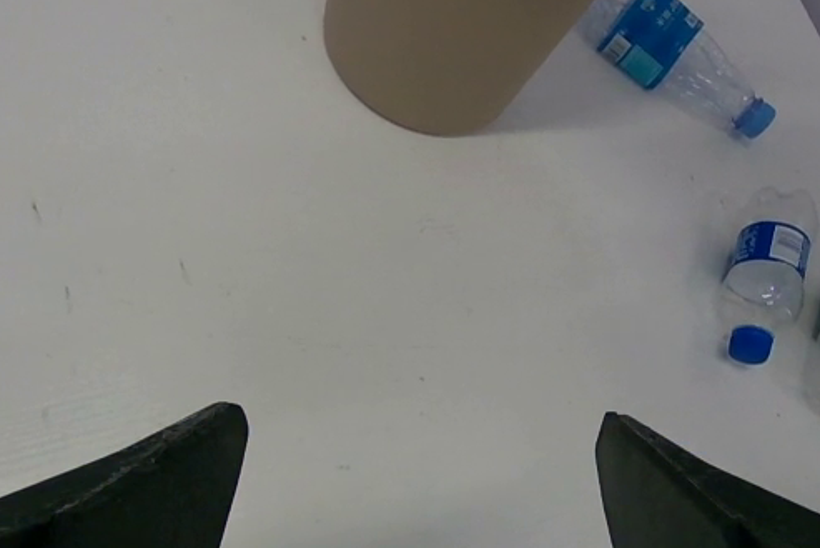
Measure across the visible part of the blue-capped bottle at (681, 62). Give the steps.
Actual size ≈ 6.7 cm
Edges: (657, 91), (706, 33)
Size in pixels = √((706 - 657)² + (91 - 33)²) = 76 px
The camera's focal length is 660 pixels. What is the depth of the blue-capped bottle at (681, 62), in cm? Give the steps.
Distance = focal length · actual size / size in pixels = 660 · 6.7 / 76 = 58.2 cm
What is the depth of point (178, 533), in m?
0.116
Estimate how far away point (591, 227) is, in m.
0.521
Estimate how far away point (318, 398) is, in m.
0.398
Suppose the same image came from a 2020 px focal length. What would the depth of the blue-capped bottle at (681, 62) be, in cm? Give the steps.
Distance = focal length · actual size / size in pixels = 2020 · 6.7 / 76 = 178.1 cm
